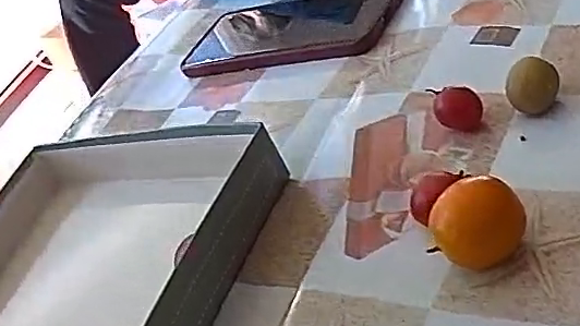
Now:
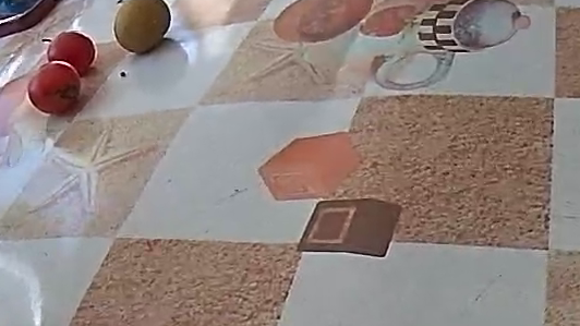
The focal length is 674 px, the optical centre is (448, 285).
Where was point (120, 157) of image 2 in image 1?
[564, 241]
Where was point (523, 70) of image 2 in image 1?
out of view
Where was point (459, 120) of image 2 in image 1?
out of view
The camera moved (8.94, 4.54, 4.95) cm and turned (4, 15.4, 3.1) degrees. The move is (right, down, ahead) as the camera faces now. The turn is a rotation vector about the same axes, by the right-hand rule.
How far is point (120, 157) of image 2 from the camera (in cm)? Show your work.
Same point in image 1: (564, 241)
Lens distortion: too large to triangulate
Depth ≈ 21.5 cm
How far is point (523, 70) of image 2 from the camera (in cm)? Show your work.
Same point in image 1: out of view, so can't triangulate
Depth ≈ 22.0 cm
